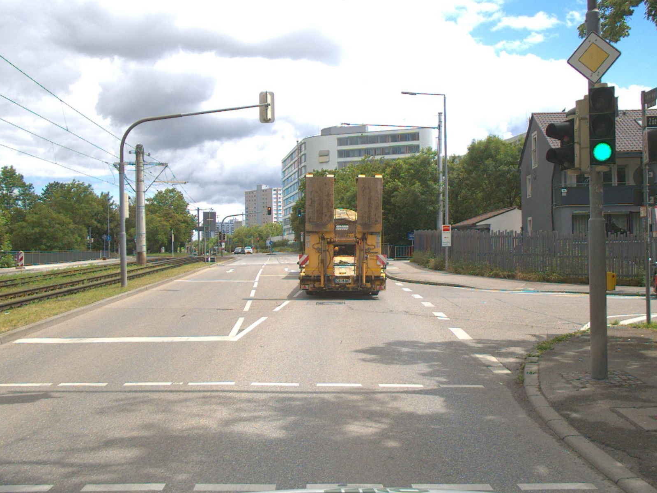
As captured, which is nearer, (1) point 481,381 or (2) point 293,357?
(1) point 481,381

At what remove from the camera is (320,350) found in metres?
9.65

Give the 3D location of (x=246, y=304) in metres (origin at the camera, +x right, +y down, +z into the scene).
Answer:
(-2.13, 1.43, 17.38)

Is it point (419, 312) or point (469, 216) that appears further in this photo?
point (469, 216)

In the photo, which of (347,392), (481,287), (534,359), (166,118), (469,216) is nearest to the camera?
(347,392)

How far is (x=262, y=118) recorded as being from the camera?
2306 cm

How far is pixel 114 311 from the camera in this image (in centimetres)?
1525

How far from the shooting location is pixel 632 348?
9.23m

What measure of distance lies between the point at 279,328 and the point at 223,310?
3.90m

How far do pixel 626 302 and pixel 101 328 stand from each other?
1460 cm

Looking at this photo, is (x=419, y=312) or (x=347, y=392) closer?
(x=347, y=392)

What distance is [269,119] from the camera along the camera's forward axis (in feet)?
75.4

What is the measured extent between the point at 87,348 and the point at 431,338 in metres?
5.47

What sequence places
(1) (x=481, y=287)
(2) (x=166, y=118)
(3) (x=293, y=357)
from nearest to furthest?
(3) (x=293, y=357) < (2) (x=166, y=118) < (1) (x=481, y=287)

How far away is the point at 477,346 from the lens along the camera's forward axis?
10377 mm

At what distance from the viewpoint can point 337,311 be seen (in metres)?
15.7

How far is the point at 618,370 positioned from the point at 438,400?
95.7 inches

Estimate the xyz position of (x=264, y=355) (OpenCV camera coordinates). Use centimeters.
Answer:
(-87, 142, 905)

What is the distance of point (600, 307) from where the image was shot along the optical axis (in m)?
17.4

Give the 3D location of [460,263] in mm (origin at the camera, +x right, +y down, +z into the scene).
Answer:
(6137, 747, 30736)

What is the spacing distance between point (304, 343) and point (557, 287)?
17.6 metres

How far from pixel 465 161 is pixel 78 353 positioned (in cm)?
4792

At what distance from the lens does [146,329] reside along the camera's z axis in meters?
12.0
